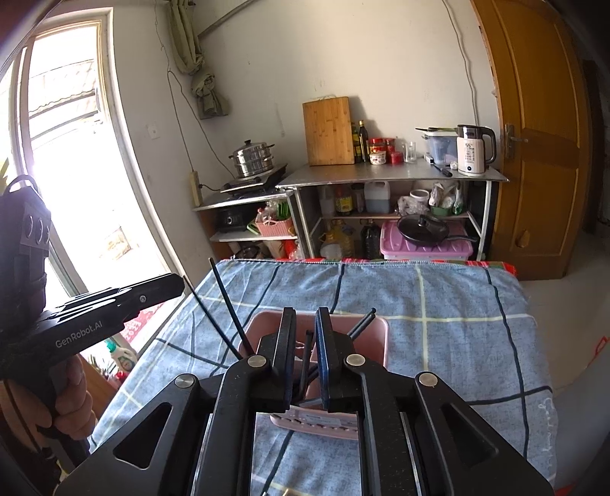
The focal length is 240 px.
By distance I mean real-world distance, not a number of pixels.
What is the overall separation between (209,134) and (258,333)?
5.547ft

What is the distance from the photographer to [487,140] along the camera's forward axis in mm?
722

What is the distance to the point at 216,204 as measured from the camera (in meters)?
1.35

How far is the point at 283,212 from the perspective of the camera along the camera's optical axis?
132.1 centimetres

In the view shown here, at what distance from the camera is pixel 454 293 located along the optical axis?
0.37 meters

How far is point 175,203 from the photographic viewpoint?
129.8cm

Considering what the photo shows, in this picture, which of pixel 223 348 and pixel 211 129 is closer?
pixel 223 348

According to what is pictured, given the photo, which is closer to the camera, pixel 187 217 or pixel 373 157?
pixel 373 157

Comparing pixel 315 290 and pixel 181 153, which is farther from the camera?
pixel 181 153

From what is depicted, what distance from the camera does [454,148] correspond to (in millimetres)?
956

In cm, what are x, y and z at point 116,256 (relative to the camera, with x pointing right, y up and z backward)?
(-316.5, 0.3, -305.9)

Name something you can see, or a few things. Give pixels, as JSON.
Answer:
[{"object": "black chopstick", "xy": [305, 359]}, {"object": "window", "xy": [65, 153]}]

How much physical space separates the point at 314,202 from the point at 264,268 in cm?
95.0

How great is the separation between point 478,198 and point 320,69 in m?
1.24

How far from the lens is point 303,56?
1.10m

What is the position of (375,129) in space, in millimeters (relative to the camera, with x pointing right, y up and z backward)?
(447, 782, -1255)

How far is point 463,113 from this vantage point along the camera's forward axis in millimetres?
978

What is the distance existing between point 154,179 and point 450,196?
177.7cm
